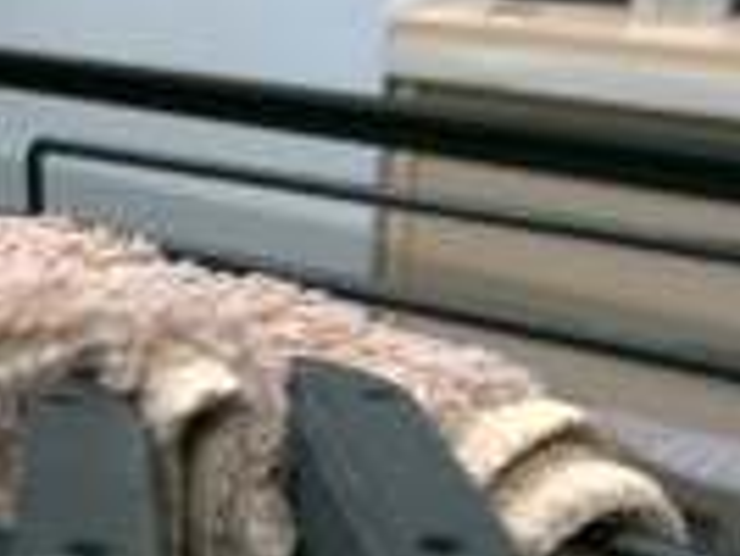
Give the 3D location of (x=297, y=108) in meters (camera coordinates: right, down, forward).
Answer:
(-0.072, -0.158, 1.160)

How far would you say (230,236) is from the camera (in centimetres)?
152.9

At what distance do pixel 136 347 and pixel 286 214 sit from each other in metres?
1.400

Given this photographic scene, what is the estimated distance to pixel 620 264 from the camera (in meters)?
1.440

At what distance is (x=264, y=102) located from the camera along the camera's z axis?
1172mm

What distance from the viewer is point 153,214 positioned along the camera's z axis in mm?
1563

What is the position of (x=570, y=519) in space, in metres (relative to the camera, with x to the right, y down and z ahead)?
(0.015, 0.019, 0.099)

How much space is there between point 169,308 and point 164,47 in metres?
1.500

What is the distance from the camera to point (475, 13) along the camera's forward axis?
1465 millimetres

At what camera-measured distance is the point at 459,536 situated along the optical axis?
74 millimetres

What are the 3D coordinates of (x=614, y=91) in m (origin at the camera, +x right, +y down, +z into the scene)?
(0.236, -0.185, 1.326)

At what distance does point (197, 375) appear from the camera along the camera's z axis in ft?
0.319

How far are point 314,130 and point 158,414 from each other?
1076 millimetres

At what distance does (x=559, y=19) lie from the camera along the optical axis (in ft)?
4.775

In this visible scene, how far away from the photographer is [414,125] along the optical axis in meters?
1.114
